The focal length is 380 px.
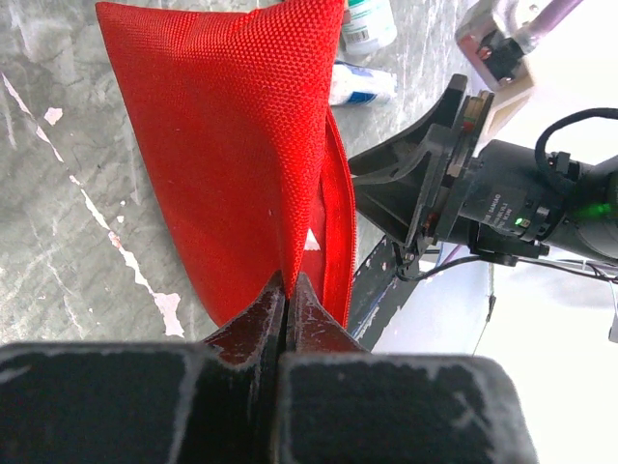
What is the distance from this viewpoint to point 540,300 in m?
1.027

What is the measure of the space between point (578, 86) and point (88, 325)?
725 mm

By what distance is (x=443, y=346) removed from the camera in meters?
0.722

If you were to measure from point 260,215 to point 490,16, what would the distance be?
0.150 meters

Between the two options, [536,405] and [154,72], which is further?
[536,405]

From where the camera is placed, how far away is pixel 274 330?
0.089 meters

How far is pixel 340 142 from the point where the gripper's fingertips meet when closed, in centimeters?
5.8

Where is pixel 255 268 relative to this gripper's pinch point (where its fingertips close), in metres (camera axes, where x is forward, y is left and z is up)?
(0.018, 0.024, 0.004)

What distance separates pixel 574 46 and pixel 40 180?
70.1 cm

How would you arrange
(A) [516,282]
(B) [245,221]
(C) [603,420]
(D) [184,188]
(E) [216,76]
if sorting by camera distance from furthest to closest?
(A) [516,282]
(C) [603,420]
(D) [184,188]
(B) [245,221]
(E) [216,76]

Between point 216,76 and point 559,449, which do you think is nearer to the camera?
point 216,76

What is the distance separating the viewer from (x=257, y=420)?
60 millimetres

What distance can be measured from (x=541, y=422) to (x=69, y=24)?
1.095 metres

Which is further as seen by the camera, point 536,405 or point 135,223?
point 536,405

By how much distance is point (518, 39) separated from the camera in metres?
0.178

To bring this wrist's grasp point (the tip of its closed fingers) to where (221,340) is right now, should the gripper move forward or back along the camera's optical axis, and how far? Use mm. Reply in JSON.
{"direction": "back", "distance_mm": 67}

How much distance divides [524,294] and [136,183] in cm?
110.6

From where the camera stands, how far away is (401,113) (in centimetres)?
44.5

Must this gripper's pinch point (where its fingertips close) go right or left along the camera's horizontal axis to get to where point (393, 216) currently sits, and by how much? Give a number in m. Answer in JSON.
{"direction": "right", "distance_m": 0.064}

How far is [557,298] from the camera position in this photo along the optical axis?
1.018 m

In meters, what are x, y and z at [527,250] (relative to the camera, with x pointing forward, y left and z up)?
(0.424, -0.248, -0.018)

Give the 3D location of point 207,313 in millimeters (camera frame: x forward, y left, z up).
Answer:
(268, 72, -56)

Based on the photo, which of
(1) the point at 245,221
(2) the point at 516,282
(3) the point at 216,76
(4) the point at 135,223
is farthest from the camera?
(2) the point at 516,282

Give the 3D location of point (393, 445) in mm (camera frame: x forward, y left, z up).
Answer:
(30, -7, -17)

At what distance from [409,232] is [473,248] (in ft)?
0.763

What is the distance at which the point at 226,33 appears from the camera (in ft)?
0.308

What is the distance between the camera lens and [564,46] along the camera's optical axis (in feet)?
1.869
